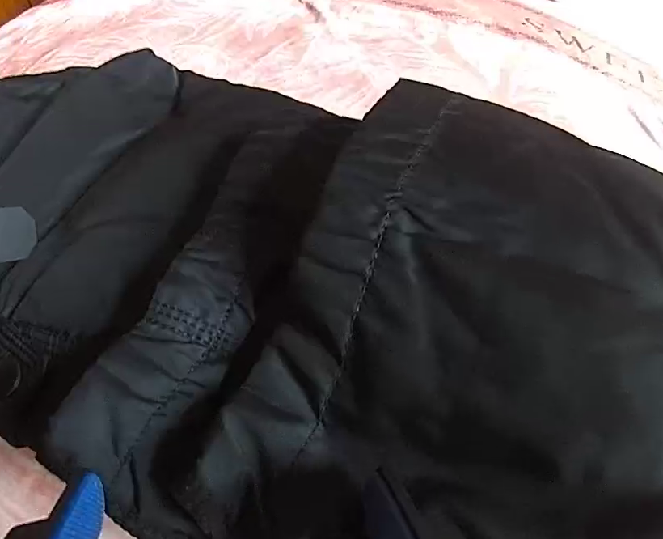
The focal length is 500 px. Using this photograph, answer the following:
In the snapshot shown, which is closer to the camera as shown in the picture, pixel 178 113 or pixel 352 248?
pixel 352 248

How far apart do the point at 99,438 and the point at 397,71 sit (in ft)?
1.050

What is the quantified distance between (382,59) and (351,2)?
5.69 inches

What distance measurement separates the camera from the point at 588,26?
1.545 ft

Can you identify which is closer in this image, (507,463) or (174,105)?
(507,463)

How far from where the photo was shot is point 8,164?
0.777 feet

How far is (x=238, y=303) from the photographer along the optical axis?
164 mm

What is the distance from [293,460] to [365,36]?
1.220 ft

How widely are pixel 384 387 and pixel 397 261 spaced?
39 millimetres

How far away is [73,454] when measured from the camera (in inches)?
5.52

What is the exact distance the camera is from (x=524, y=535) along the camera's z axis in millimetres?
119

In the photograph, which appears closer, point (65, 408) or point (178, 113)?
point (65, 408)

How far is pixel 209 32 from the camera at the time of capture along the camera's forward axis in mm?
426

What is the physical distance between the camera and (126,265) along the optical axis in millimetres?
190

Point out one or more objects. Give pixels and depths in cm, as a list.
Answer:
- stitched hem (367, 277): 15.3 cm

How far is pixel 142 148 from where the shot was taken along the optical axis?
242 mm

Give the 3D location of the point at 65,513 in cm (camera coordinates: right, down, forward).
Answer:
(-5.4, 5.0, 8.3)

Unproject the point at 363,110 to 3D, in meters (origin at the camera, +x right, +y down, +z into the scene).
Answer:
(0.024, -0.105, 0.317)
